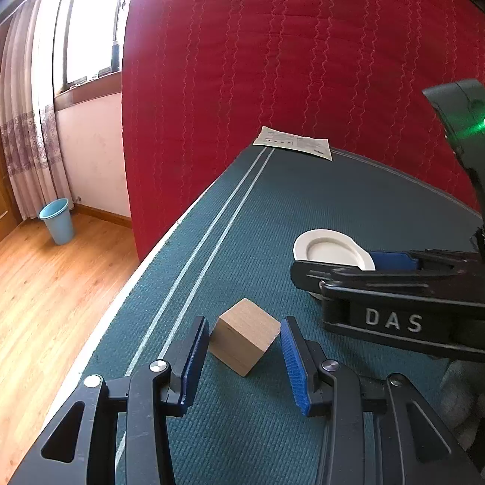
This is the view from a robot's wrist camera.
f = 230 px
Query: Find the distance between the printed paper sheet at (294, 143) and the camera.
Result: 15.2 inches
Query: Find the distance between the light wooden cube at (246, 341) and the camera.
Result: 4.4 inches
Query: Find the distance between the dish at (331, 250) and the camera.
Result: 6.7 inches
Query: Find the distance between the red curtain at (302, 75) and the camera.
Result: 14.1 inches
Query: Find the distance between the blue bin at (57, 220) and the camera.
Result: 40.6 inches
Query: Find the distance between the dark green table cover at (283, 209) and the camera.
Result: 9.3 inches
